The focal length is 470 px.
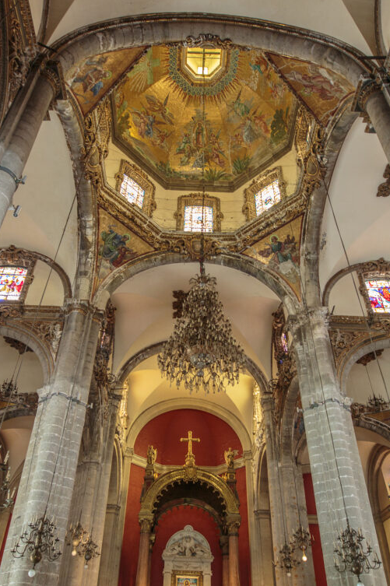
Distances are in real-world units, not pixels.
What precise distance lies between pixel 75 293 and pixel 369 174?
8.90 meters

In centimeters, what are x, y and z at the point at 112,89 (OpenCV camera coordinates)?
(-221, -537, 1313)

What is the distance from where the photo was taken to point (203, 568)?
64.7 feet

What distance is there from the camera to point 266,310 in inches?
708

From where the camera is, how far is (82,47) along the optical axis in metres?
10.4

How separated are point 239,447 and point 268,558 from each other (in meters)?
5.87

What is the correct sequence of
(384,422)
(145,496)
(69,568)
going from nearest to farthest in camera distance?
(69,568) < (384,422) < (145,496)

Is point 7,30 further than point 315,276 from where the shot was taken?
No

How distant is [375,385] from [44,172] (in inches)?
510

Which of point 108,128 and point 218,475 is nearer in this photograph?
point 108,128

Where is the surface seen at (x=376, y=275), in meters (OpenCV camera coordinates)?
(5.98, -0.56, 15.86)

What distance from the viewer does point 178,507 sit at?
2185cm

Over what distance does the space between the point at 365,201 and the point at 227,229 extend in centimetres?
484

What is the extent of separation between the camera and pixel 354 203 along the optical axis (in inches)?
553

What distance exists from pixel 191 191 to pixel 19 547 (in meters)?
13.4

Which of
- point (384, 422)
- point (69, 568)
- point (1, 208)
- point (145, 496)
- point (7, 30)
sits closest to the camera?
point (1, 208)

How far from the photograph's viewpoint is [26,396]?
1653 cm

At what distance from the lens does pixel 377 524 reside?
18.6 metres

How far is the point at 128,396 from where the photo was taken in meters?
22.8

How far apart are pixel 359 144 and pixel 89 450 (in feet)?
41.7

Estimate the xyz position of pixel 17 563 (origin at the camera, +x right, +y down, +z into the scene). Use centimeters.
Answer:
(-345, 525, 872)

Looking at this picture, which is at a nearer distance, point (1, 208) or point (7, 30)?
point (1, 208)

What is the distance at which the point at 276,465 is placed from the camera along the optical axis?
16.5 metres
